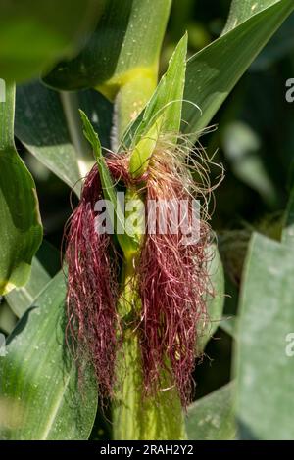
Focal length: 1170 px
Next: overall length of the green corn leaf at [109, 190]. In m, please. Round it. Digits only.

0.10

